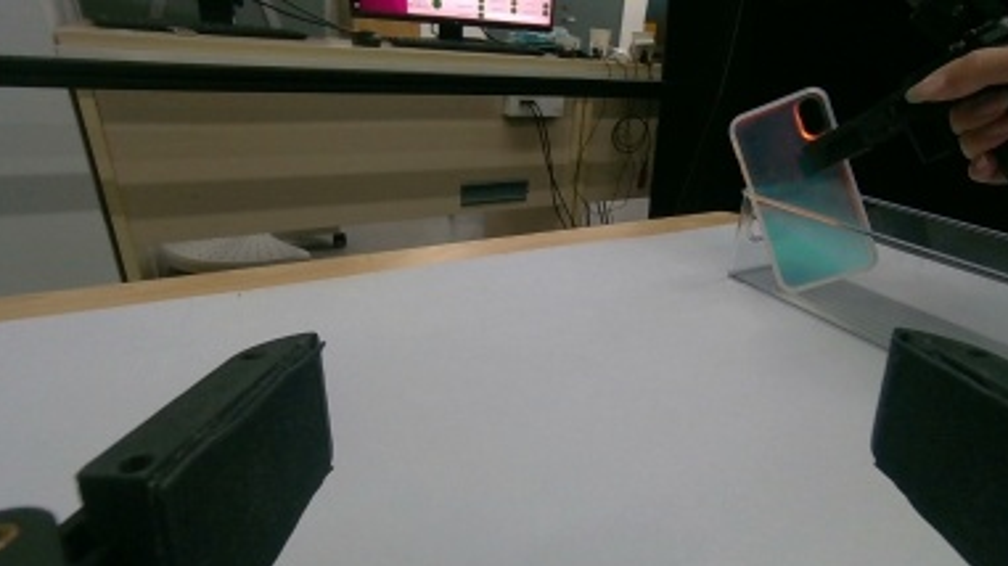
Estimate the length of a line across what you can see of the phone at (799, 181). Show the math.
True size ≈ 14.2 cm
Edge pixels: (773, 102), (832, 280)
Size in the image = √((832 - 773)² + (280 - 102)²) = 188 px
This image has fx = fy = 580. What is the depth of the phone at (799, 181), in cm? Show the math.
Depth = focal length × true size / size in the image = 580 × 14.2 / 188 = 43.8 cm
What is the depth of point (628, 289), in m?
0.45
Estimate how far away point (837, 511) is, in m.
0.24
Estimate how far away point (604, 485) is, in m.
0.25
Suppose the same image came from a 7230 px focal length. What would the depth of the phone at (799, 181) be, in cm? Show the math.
Depth = focal length × true size / size in the image = 7230 × 14.2 / 188 = 546.1 cm
